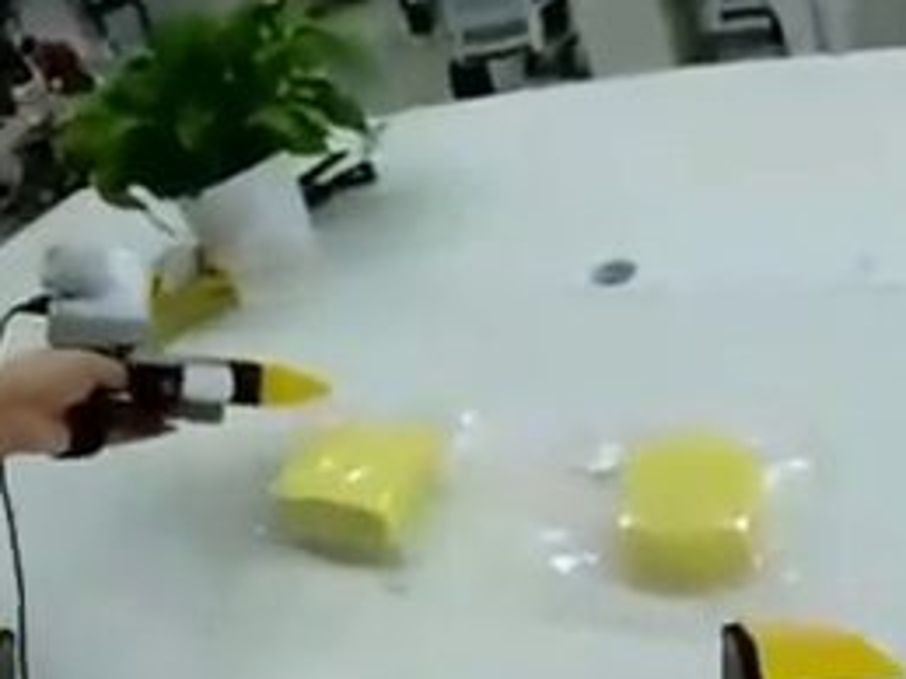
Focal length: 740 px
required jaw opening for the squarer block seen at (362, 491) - 3.9 inches
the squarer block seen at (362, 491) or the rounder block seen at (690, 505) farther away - The squarer block
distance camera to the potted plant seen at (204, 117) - 28.3 inches
